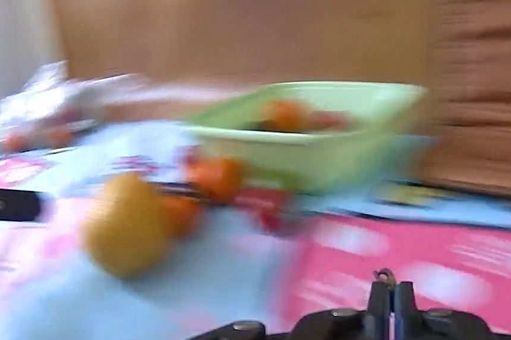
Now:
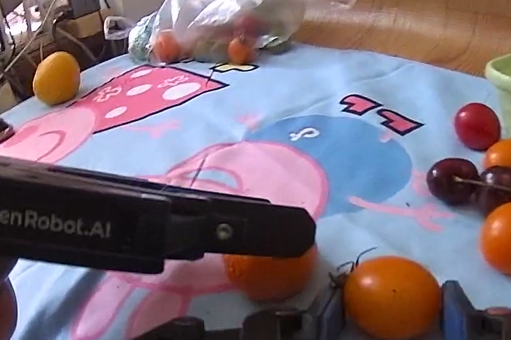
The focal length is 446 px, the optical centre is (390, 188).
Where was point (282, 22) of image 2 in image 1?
[92, 108]
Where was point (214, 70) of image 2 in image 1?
[45, 154]
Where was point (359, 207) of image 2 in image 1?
hidden
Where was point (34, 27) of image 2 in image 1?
out of view
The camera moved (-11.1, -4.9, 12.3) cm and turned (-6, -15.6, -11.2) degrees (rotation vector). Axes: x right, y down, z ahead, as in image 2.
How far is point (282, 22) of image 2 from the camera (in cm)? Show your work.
In image 1: (92, 108)
Lens distortion: too large to triangulate
Depth by eye ≈ 47.2 cm
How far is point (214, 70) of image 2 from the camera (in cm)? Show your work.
In image 1: (45, 154)
Lens distortion: too large to triangulate
Depth by eye ≈ 44.5 cm
